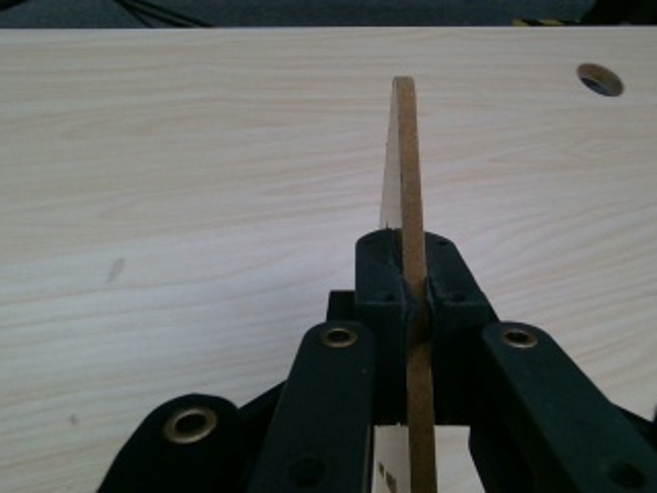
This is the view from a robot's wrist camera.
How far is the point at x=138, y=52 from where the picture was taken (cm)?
About 35.5 centimetres.
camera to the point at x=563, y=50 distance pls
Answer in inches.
About 17.8 inches.
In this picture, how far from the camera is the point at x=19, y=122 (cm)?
About 30.6 centimetres.
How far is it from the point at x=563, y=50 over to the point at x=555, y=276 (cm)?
About 28.9 centimetres.
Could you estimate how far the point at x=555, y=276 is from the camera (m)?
About 0.300 metres.
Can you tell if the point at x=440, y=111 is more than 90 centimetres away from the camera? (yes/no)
No.
